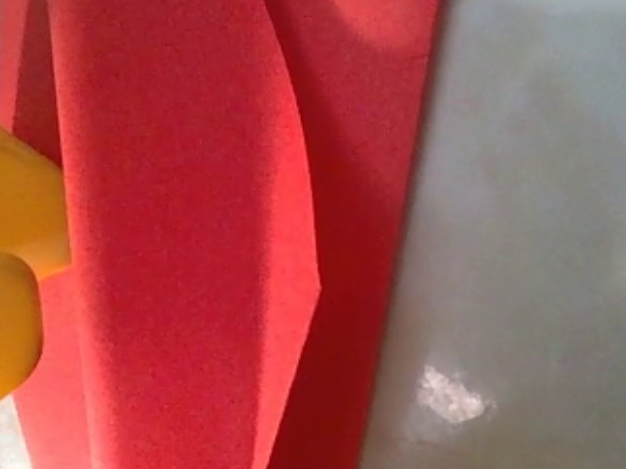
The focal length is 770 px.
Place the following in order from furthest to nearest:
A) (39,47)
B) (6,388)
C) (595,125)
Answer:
(39,47), (6,388), (595,125)

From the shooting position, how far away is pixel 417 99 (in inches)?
3.10

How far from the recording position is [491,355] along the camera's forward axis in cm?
7.6

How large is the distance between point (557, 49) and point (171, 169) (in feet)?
0.16

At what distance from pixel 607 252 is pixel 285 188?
0.119ft

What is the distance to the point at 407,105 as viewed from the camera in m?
0.08

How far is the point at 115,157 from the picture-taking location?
0.10 meters

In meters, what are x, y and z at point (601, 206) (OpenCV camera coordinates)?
(0.024, -0.002, 0.068)

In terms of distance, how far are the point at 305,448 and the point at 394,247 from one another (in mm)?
27

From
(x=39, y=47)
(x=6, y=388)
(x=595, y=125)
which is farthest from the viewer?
(x=39, y=47)

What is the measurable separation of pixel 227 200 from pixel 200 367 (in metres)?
0.02

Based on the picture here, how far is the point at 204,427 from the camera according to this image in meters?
0.10

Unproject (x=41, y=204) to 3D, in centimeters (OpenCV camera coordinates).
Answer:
(-4.4, -0.5, 12.1)

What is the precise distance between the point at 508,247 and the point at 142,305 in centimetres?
5.1

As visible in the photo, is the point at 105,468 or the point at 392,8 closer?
the point at 392,8

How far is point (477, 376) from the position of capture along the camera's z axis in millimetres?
77

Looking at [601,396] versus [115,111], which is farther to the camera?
[115,111]

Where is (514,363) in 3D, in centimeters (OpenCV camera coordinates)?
(1.9, 1.2, 7.4)

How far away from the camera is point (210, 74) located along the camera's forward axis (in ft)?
0.31

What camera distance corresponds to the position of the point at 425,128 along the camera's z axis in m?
0.08

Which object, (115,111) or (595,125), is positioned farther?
(115,111)

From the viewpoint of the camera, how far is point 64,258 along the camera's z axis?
0.13m
